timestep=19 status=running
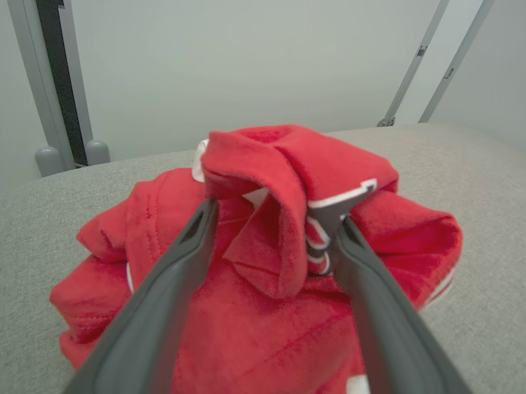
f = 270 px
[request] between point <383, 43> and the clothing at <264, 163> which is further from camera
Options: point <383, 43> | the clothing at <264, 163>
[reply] point <383, 43>
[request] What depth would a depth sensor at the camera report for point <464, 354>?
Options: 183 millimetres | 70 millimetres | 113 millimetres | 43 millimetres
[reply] 183 millimetres
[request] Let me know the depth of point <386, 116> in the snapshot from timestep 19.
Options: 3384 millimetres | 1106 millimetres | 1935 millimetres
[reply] 1106 millimetres
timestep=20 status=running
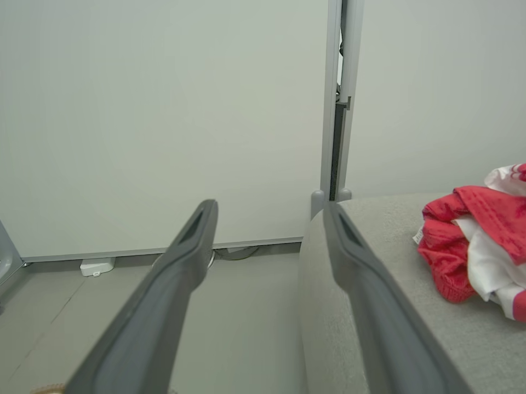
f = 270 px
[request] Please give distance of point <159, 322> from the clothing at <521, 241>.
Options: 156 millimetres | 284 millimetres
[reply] 284 millimetres
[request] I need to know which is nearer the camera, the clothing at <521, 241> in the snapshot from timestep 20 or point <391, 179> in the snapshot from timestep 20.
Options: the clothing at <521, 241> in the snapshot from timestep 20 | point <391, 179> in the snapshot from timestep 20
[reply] the clothing at <521, 241> in the snapshot from timestep 20
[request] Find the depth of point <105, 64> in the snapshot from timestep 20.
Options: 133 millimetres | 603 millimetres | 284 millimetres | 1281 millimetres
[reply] 603 millimetres
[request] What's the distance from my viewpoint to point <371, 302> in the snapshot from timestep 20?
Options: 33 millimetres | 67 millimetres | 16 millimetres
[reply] 67 millimetres
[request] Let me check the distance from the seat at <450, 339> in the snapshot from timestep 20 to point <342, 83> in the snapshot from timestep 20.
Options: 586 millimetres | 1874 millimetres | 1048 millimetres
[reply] 586 millimetres
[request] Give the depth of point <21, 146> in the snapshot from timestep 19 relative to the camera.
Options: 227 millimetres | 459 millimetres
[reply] 459 millimetres
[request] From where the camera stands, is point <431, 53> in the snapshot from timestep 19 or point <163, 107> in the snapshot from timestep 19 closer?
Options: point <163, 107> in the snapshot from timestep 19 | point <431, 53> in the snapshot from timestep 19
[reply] point <163, 107> in the snapshot from timestep 19
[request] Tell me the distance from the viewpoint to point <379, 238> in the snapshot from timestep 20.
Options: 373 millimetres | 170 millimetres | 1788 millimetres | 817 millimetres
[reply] 373 millimetres
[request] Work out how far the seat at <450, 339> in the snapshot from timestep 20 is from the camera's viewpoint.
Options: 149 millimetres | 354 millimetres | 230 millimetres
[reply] 230 millimetres
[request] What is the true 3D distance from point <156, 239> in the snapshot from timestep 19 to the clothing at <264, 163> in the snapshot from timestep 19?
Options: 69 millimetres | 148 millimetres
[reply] 69 millimetres
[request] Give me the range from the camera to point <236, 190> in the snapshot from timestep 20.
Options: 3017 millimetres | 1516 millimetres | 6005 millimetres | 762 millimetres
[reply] 762 millimetres
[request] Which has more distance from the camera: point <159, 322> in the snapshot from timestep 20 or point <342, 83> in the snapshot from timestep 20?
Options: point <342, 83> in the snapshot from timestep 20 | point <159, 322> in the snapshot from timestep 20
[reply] point <342, 83> in the snapshot from timestep 20
